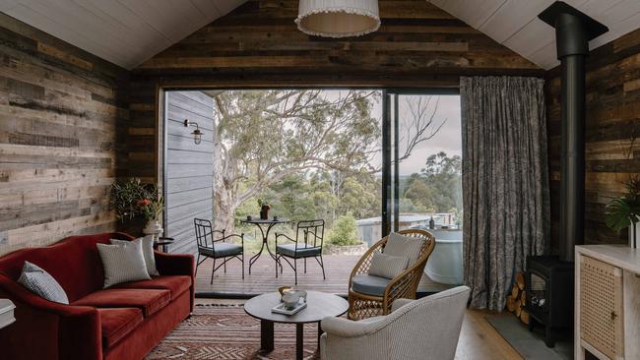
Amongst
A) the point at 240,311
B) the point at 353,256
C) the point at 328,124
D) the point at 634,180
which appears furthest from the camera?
the point at 328,124

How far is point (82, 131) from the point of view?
401cm

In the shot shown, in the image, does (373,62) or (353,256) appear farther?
(353,256)

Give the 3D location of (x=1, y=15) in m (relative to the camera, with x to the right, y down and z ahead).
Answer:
(-2.15, -1.12, 3.05)

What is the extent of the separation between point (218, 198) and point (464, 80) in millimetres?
5701

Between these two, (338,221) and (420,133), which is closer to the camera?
(420,133)

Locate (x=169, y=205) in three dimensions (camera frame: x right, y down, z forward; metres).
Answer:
(-1.85, 0.31, 5.57)

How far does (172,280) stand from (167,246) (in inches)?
60.5

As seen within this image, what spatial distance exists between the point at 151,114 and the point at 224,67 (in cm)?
95

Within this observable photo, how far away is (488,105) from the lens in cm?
462

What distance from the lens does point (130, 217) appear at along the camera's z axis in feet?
15.4

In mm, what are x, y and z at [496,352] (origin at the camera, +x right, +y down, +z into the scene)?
(1350, 1320, 3449)

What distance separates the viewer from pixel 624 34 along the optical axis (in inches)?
139

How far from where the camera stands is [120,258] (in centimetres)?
369

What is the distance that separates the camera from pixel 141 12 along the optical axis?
394 cm

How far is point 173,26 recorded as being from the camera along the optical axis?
439cm

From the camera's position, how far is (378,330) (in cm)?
209

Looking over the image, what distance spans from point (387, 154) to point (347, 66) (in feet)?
3.32

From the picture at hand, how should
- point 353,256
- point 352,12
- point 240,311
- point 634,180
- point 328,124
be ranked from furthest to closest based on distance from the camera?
point 328,124, point 353,256, point 240,311, point 634,180, point 352,12

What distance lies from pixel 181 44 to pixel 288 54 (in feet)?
3.73

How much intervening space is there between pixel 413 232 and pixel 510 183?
1.20m

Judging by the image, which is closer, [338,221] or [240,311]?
[240,311]

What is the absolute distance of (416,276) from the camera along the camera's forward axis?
12.3 feet
